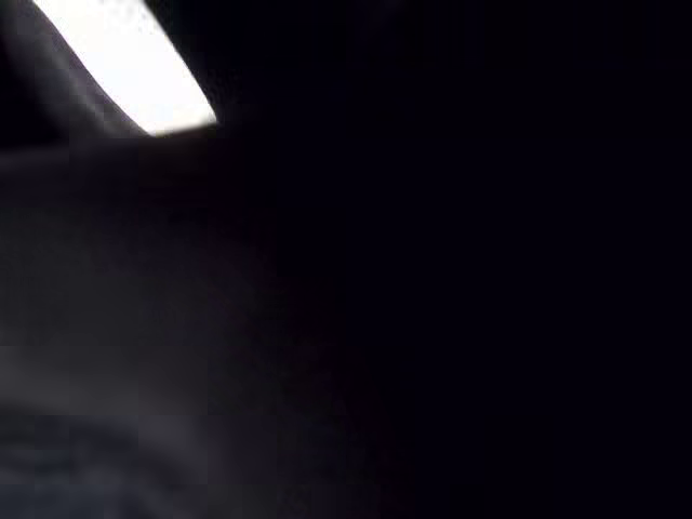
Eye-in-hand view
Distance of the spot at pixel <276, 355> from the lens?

Approx. 7.4 centimeters

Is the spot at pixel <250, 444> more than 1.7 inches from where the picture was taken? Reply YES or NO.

YES

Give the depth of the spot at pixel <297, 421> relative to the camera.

Approx. 7.4 centimeters

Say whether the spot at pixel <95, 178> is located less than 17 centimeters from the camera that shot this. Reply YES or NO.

YES

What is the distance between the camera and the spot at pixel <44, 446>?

Approx. 9.6 centimeters

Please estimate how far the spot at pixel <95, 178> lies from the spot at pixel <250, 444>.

Approx. 10.2 centimeters

